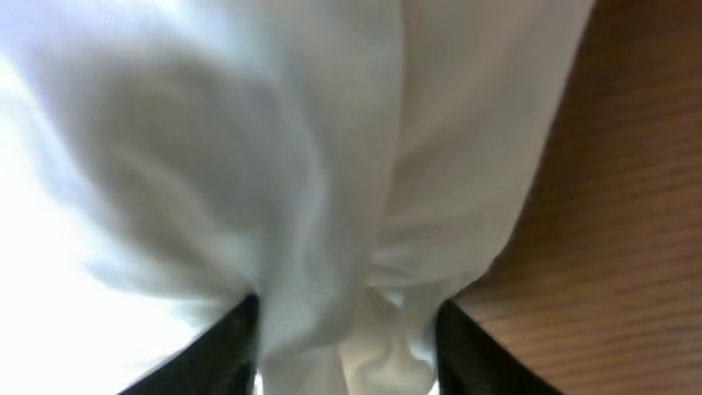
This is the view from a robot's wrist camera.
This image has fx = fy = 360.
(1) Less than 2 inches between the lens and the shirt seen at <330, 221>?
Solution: no
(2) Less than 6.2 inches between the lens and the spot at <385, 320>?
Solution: yes
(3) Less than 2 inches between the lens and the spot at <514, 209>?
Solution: no
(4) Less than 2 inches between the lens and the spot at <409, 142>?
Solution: no
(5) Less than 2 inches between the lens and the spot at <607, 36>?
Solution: no
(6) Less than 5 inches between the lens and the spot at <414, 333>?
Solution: yes
